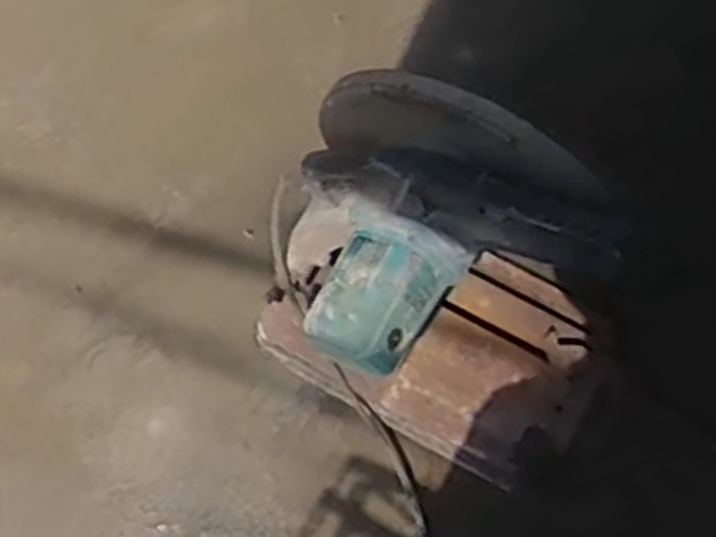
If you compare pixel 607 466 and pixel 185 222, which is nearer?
pixel 607 466

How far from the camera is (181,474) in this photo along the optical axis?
1.31 meters

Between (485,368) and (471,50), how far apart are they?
0.55 metres

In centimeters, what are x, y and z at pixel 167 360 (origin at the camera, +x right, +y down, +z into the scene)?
(-26.7, 12.9, 134.3)

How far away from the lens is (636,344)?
51.87 inches

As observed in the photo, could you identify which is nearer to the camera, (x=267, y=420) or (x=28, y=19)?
(x=267, y=420)

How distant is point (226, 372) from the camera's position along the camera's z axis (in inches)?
52.72

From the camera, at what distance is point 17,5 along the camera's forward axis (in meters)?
1.55

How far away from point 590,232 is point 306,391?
59.9cm

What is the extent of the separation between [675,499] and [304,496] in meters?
0.48

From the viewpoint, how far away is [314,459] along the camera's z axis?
131.8 cm

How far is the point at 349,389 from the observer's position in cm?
129.6

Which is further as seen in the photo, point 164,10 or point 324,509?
point 164,10

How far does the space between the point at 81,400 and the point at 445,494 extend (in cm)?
51.8

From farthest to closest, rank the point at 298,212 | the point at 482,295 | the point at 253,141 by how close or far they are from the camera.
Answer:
the point at 253,141 → the point at 482,295 → the point at 298,212

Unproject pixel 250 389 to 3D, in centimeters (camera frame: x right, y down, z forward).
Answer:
(-14.9, 16.9, 133.7)

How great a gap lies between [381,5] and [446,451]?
2.369 feet

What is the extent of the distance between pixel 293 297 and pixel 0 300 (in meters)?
0.46

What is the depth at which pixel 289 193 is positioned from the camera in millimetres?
1179

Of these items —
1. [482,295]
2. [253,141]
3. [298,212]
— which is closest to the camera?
[298,212]

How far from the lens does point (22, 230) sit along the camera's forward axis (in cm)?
143.2

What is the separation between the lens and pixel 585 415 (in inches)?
49.93

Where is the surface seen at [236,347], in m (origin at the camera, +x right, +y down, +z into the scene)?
(-0.170, 0.111, 1.345)
